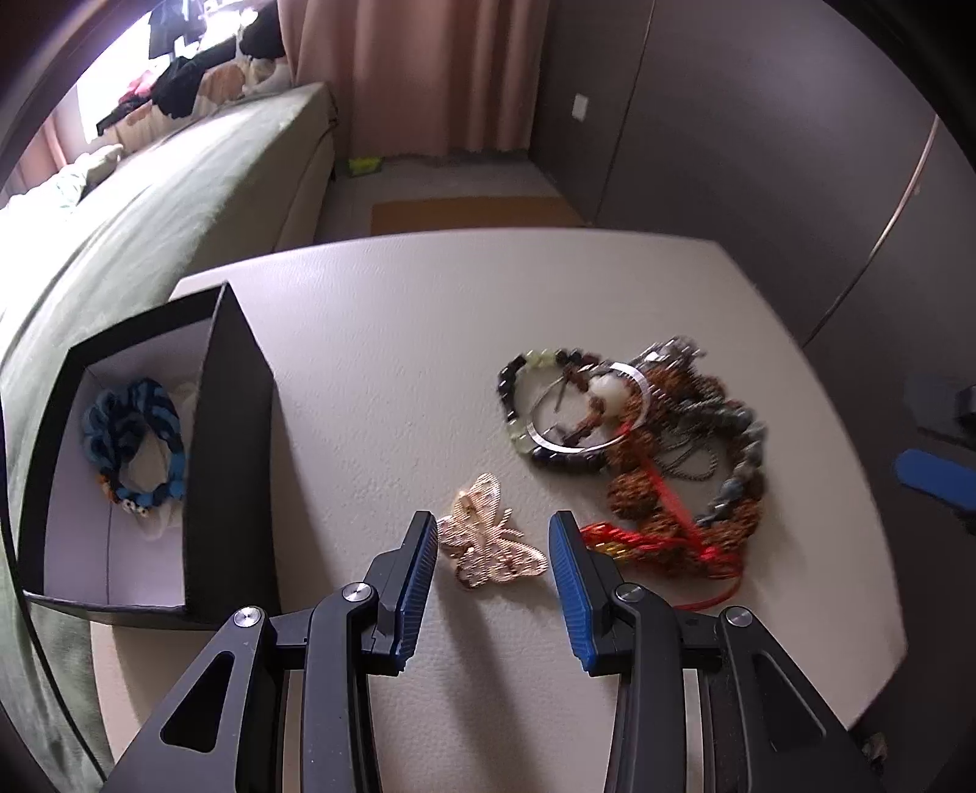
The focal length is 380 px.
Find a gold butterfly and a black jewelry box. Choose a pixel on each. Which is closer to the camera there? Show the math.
Gold butterfly: pixel (486, 549), depth ~ 12.3 cm
Black jewelry box: pixel (188, 587), depth ~ 5.7 cm
Depths: 5.7 < 12.3
Closer: black jewelry box
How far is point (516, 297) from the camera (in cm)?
19.1
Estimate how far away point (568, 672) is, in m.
0.103
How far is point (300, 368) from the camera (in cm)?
15.7
